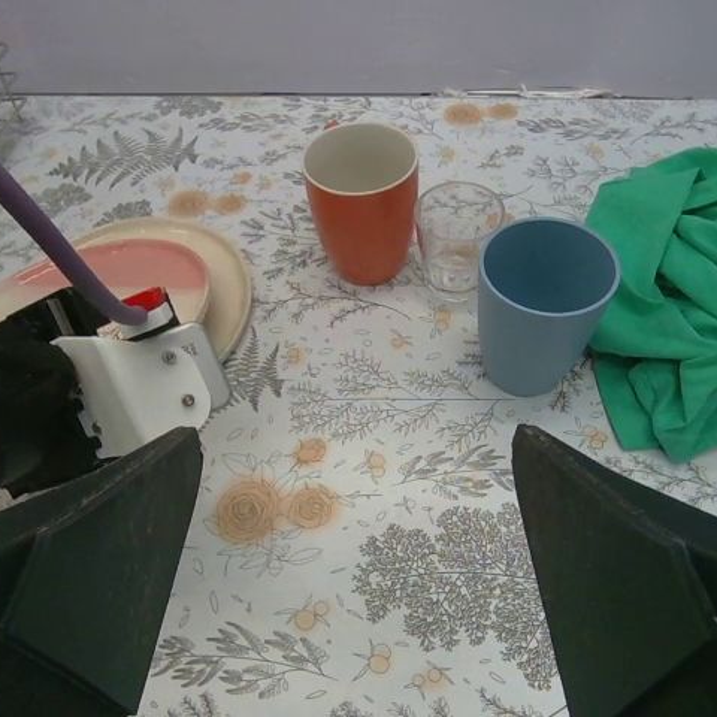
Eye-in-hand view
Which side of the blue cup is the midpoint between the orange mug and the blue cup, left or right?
Left
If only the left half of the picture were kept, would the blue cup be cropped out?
Yes
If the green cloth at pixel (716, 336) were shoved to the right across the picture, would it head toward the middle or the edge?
The edge
